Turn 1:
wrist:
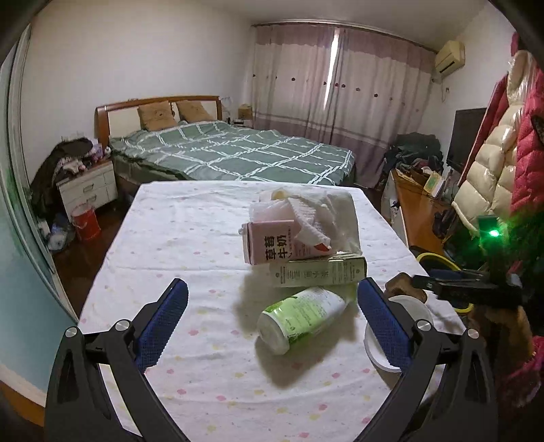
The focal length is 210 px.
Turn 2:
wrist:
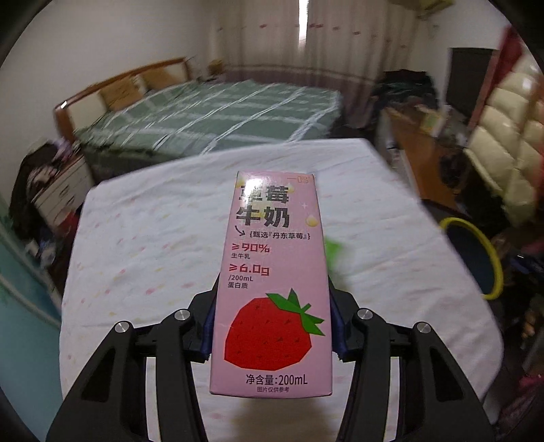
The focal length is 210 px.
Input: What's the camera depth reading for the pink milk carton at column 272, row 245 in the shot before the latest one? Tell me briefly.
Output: Somewhere near 0.23 m.
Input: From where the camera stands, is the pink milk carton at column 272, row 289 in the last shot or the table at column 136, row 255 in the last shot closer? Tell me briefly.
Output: The pink milk carton, by the look of it.
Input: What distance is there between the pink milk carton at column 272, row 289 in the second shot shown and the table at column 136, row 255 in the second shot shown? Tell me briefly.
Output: They're about 0.24 m apart.
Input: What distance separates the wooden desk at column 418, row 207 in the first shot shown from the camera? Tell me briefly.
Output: Depth: 1.14 m.
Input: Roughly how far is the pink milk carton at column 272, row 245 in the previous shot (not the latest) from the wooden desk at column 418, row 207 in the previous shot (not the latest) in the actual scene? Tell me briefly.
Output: It's about 1.35 m.
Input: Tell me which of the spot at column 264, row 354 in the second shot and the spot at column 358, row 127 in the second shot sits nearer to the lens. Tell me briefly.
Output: Going with the spot at column 264, row 354 in the second shot.
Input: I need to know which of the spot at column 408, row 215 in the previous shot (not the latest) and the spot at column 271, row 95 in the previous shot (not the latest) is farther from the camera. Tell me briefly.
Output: It's the spot at column 271, row 95 in the previous shot (not the latest).
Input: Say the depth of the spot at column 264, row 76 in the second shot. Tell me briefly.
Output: Around 2.57 m.
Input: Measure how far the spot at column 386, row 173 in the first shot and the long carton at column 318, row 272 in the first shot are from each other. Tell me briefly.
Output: 2.42 m
